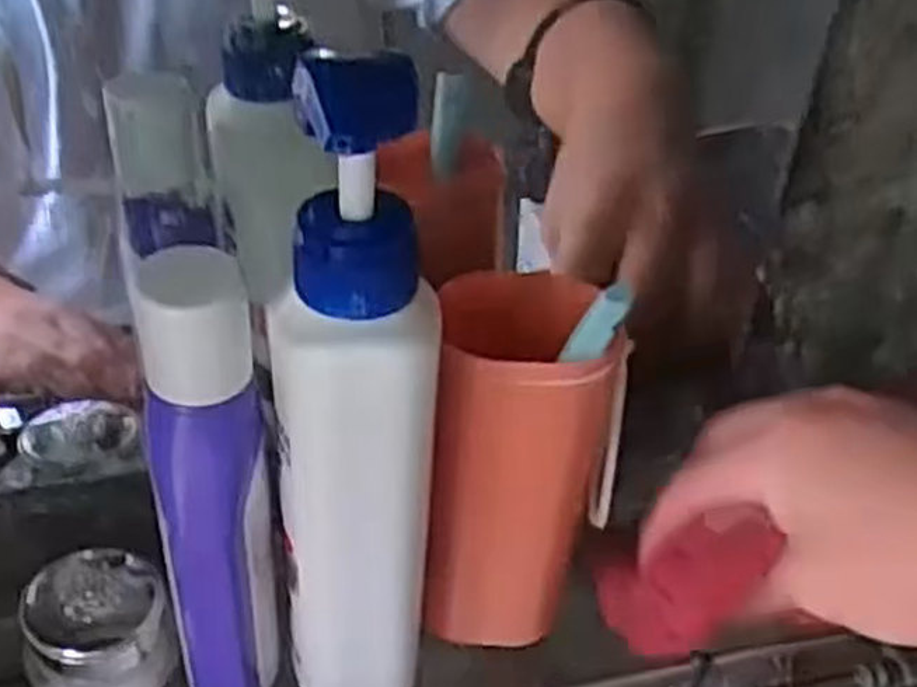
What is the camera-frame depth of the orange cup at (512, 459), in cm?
41.0
